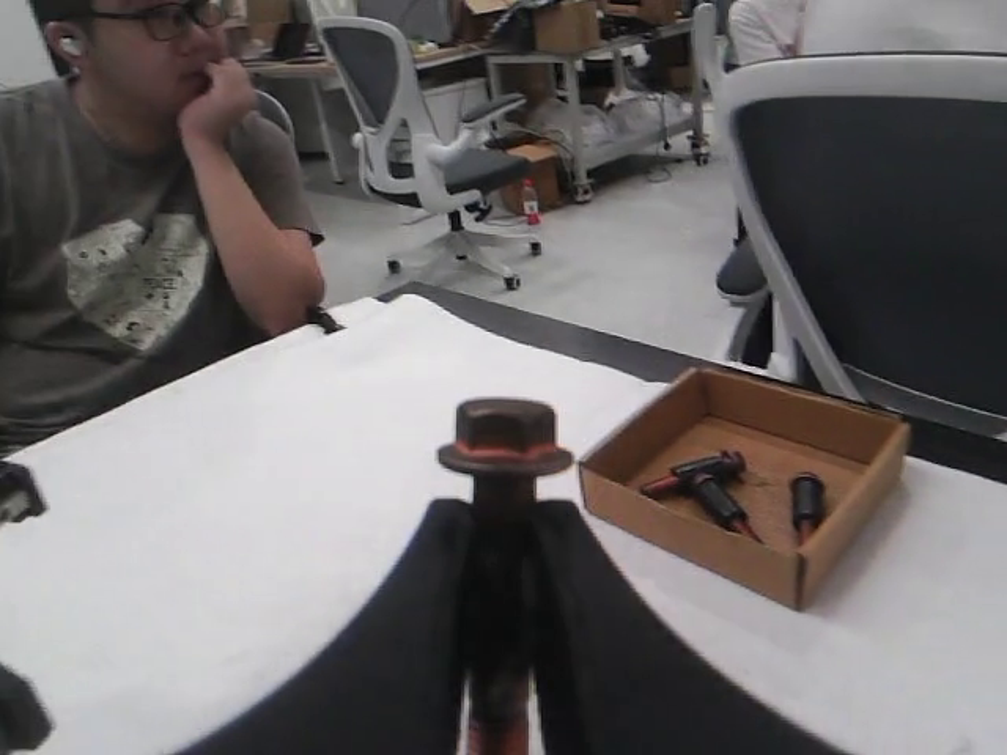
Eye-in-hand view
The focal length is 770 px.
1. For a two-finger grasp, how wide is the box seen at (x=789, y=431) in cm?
I'd put it at 15.8cm.
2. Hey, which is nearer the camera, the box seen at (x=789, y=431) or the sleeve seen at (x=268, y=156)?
The box, it seems.
